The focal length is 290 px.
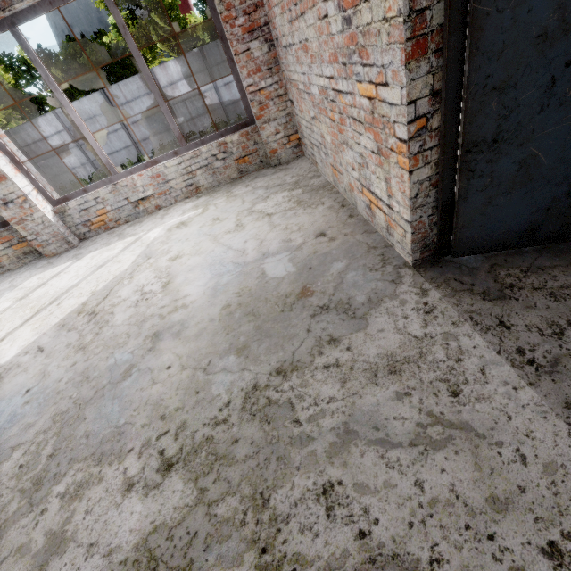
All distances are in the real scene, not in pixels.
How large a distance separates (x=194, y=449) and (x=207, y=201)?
4095 millimetres

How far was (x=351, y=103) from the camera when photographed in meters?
2.26

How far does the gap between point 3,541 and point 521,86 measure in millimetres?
3864

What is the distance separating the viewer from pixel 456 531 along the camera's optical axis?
1.15 metres

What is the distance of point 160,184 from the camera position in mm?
5105

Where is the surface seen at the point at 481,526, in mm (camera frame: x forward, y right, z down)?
(1141, 782, 964)

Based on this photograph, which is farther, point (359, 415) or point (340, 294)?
point (340, 294)

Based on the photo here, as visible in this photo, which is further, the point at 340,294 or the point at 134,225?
the point at 134,225

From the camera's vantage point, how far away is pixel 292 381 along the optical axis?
1.88 metres

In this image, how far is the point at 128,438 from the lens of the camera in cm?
195

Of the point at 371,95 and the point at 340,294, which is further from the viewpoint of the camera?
the point at 340,294

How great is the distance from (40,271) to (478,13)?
6372mm

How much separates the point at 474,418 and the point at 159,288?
309cm

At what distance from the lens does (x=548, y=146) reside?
163 centimetres

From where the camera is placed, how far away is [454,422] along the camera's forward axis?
56.2 inches

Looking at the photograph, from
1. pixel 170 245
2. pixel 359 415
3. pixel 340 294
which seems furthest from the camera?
pixel 170 245

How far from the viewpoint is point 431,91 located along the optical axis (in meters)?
1.54

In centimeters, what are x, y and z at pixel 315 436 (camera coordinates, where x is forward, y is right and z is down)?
(158, 17, 84)

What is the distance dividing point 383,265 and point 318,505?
174cm

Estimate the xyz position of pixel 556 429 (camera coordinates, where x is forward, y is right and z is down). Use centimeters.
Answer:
(129, 122, 65)

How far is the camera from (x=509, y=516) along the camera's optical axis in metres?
1.14

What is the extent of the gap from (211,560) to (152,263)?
3273mm

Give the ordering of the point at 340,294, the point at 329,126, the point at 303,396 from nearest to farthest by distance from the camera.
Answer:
the point at 303,396 → the point at 340,294 → the point at 329,126
